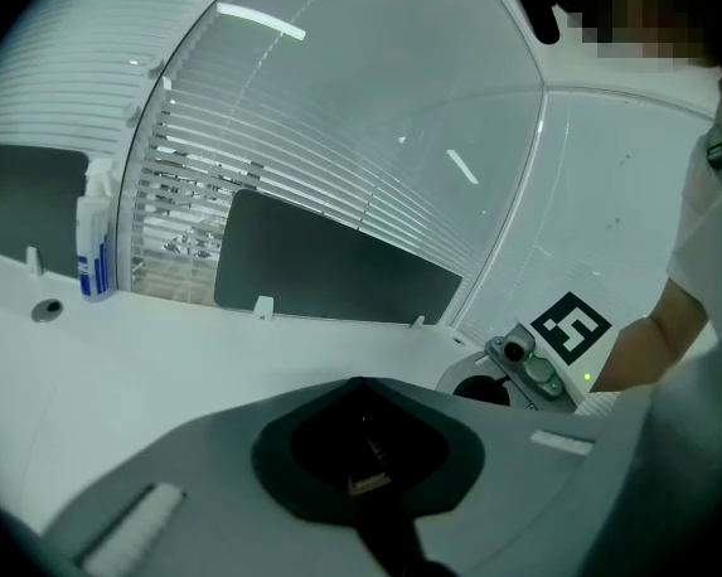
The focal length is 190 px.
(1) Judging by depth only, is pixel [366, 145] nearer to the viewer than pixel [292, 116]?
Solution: no
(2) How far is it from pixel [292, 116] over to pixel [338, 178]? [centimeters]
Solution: 15.6 cm
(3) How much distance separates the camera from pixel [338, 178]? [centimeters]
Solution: 37.8 cm
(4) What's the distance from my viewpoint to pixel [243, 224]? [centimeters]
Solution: 30.1 cm
